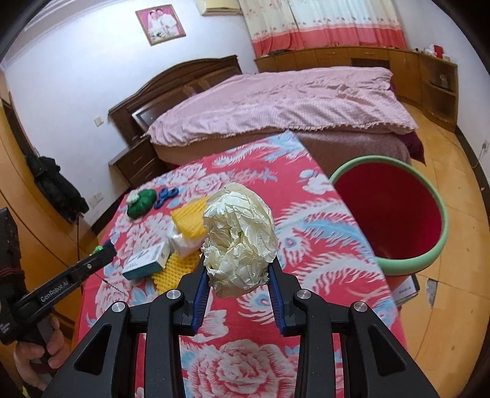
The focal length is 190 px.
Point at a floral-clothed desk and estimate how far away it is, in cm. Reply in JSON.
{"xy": [321, 245], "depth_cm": 21.5}
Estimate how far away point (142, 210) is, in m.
0.413
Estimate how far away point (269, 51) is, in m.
2.378
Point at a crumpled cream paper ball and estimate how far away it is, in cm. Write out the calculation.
Pixel: (240, 239)
Endpoints: (202, 246), (274, 231)
Size in the image = √((274 − 202)² + (246 − 231)²) = 74 px
Physical size ≈ 4.3 cm
Depth = focal length × physical size / size in the image = 190 × 4.3 / 74 = 11.0 cm
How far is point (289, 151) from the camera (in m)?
0.391
